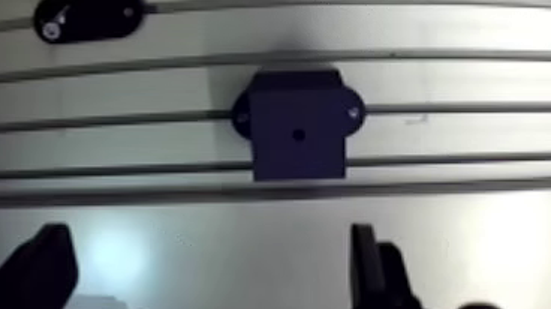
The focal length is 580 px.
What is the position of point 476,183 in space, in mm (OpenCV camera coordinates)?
(194, 28, 531)

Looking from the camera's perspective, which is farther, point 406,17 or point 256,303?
point 256,303

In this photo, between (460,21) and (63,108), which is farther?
(63,108)

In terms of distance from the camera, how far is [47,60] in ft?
1.651

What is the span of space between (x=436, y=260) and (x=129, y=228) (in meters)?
0.304

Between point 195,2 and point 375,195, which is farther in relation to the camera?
point 375,195

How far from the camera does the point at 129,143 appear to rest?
0.528 metres

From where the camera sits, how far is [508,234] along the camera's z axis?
0.539 m

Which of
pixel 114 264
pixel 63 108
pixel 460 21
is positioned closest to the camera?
pixel 460 21

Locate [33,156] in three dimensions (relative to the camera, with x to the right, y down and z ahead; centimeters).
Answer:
(-24.1, 0.1, 53.6)

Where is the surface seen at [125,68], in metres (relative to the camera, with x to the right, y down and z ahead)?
(-0.138, -0.079, 0.510)

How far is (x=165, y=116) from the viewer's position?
0.524m

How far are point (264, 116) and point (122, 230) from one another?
20.4 cm

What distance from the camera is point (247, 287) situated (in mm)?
566

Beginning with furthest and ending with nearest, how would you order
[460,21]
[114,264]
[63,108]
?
[114,264] > [63,108] > [460,21]

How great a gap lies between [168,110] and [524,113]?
0.333 metres

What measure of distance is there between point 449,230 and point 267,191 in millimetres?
182

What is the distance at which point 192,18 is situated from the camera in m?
0.488

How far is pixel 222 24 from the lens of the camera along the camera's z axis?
490 mm

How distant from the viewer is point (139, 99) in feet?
1.685

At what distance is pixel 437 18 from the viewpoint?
48.1 centimetres

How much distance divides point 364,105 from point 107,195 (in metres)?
0.261

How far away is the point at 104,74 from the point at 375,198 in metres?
0.276
